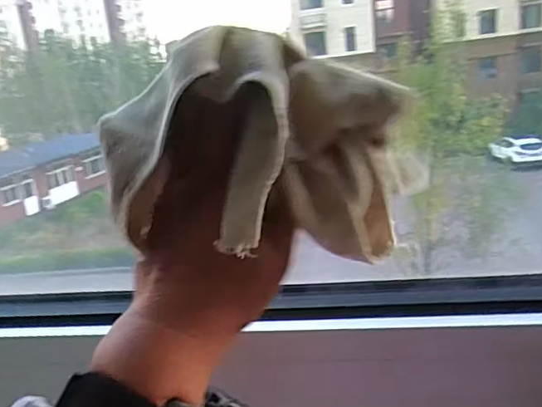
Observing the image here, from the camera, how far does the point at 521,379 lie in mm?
718

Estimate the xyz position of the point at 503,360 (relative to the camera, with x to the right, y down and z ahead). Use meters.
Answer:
(0.309, 0.209, 0.714)

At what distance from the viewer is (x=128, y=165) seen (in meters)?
0.264

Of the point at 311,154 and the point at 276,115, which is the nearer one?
the point at 276,115

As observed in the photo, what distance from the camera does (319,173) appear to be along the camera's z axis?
0.907 ft

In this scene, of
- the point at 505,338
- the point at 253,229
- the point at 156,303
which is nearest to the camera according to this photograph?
the point at 253,229

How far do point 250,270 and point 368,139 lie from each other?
0.094 meters

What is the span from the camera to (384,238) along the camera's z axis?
30.6 centimetres

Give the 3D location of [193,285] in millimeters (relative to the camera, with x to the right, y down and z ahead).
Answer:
(-40, 43, 271)

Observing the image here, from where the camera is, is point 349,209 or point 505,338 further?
point 505,338

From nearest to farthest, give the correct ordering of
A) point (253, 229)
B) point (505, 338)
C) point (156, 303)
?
point (253, 229) → point (156, 303) → point (505, 338)

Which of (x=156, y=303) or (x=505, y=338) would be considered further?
(x=505, y=338)

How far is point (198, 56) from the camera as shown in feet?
0.843

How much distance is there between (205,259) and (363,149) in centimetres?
10.1

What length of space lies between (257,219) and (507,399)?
2.085 ft

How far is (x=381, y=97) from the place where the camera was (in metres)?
0.263

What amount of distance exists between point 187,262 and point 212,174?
0.049m

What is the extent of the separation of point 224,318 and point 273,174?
8.5cm

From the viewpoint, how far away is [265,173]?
24.3 cm

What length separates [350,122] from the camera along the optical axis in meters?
0.264

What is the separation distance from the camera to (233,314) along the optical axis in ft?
0.910

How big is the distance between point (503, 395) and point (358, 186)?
1.919 feet

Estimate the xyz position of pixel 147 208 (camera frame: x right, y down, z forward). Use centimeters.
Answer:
(-7.1, 0.3, 29.7)
